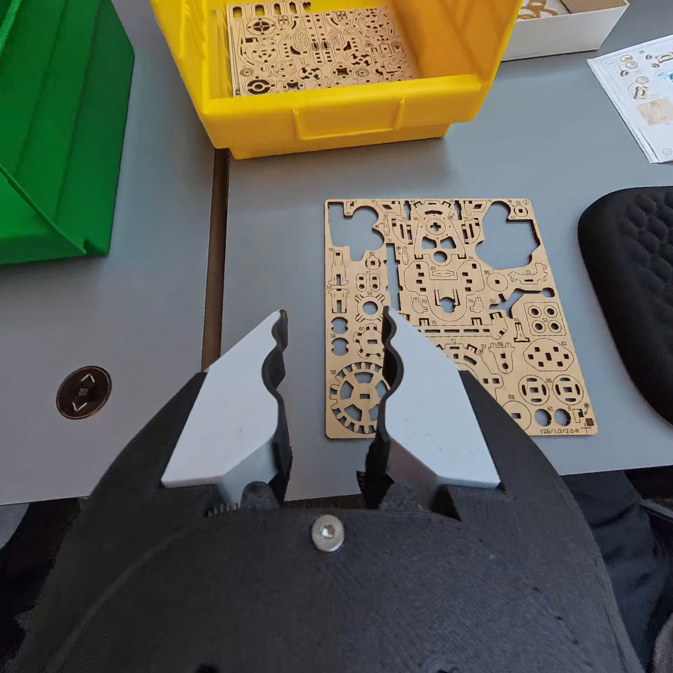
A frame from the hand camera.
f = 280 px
Q: Need to know if the surface at (610, 565) is further from the camera than the surface at (299, 346). Return JSON.
A: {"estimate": true}
Q: What's the range from the camera to the surface at (110, 86)? (in inches) Return JSON.
A: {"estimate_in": 9.9}
Q: Depth estimate for the surface at (669, 65), please. (in inches) Return JSON.
A: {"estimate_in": 10.6}
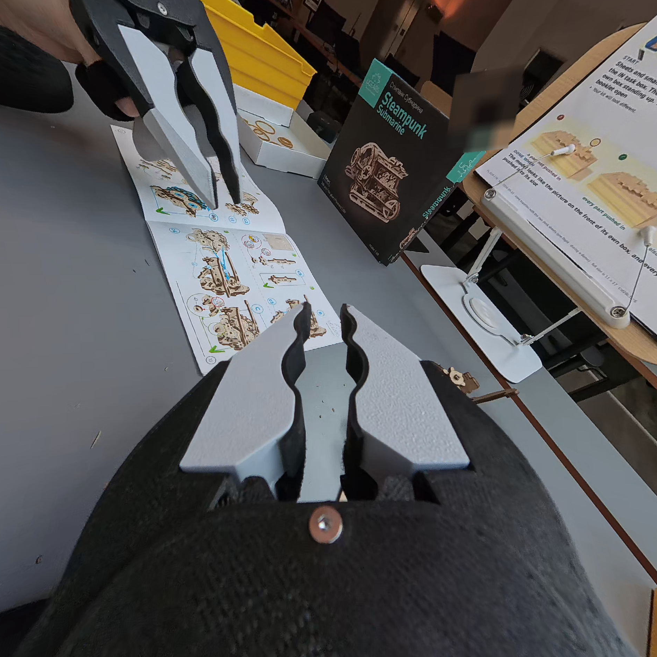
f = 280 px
Q: Need to know if the surface at (198, 50) is further from the camera than the surface at (635, 73). Return JSON.
A: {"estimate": false}
Q: What's the range from the camera to the surface at (602, 430)? (in inches) Return JSON.
A: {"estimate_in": 93.1}
Q: Depth estimate for the surface at (171, 262), please. (in inches) Return JSON.
A: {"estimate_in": 8.8}
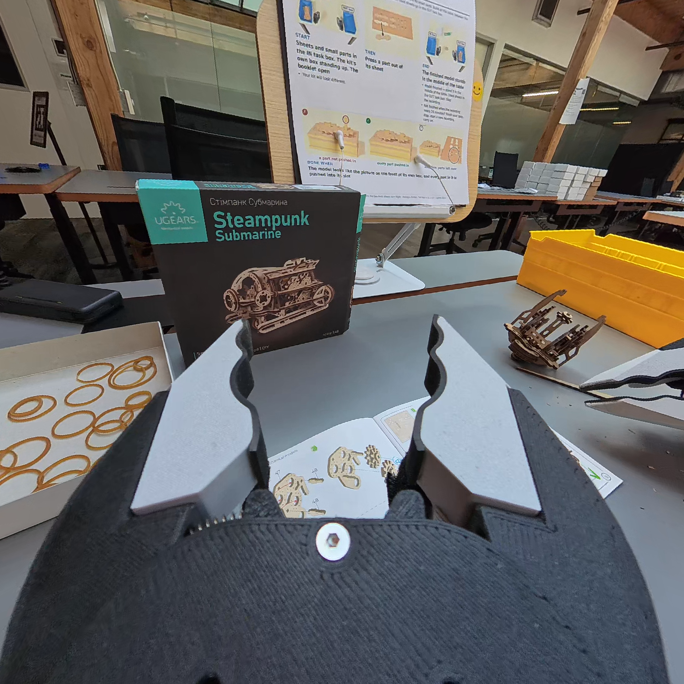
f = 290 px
Q: Need to know if the surface at (631, 581) is further from the camera than the surface at (456, 160). Return JSON.
A: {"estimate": false}
Q: What's the range from the camera to the surface at (147, 350)? (in inches) Return JSON.
A: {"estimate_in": 12.5}
Q: Depth estimate for the surface at (83, 294), please. (in inches) Return JSON.
A: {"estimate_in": 14.4}
